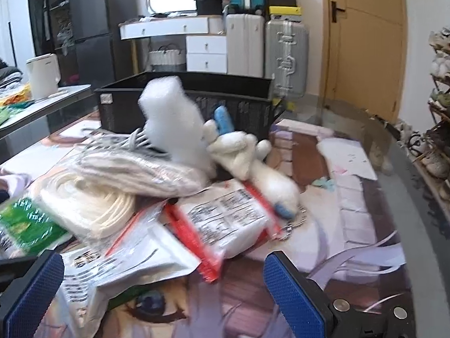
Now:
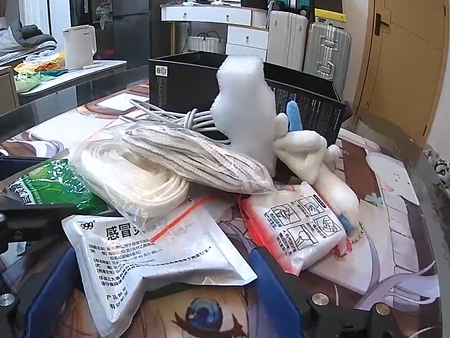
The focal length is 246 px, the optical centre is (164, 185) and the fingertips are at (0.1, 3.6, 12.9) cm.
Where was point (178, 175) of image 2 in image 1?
[123, 192]
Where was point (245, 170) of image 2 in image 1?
[175, 177]
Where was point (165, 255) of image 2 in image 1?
[118, 263]
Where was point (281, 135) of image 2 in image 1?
[212, 140]
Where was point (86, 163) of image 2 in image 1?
[45, 198]
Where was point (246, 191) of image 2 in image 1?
[181, 194]
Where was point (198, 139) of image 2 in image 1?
[134, 157]
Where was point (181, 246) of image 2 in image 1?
[131, 253]
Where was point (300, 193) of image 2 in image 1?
[229, 189]
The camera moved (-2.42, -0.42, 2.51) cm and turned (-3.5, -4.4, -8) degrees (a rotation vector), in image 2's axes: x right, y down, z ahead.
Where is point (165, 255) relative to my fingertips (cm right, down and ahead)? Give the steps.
In image 1: (118, 263)
Lens distortion: too large to triangulate
Depth ≈ 10.7 cm
Right of the camera = (x − centre x) × depth / focal length = (165 − 164) × 10.7 / 246 = 0.0 cm
Down from the camera = (y − centre y) × depth / focal length = (255 − 185) × 10.7 / 246 = 3.0 cm
From the fingertips = (right, down, depth) − fingertips = (0.0, 3.0, 10.7) − (0.1, 3.6, 12.9) = (-0.1, -0.6, -2.2) cm
Between the fingers? maybe
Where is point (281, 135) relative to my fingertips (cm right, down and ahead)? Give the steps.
In image 1: (212, 140)
Lens distortion: too large to triangulate
Depth ≈ 14.7 cm
Right of the camera ≈ 7.7 cm
Down from the camera ≈ -3.3 cm
From the fingertips = (right, down, depth) − fingertips = (7.7, -3.3, 14.7) − (0.1, 3.6, 12.9) = (7.6, -6.9, 1.8) cm
Between the fingers? no
